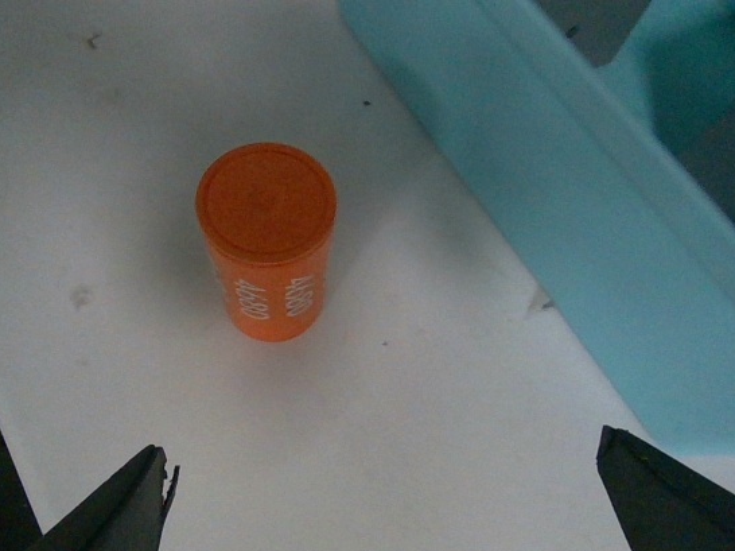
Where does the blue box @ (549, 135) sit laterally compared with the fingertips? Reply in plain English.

Best guess: 7.6 centimetres right.

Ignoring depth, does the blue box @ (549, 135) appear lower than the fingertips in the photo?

No.

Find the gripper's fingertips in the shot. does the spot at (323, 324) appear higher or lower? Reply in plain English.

In the shot, the spot at (323, 324) appears higher than the gripper's fingertips.

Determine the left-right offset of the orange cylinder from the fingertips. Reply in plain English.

Roughly 2.5 centimetres left for the orange cylinder.

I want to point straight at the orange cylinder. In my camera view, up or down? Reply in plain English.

Go up to aim at the orange cylinder.

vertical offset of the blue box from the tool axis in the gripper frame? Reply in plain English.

3.4 centimetres up relative to the gripper axis.

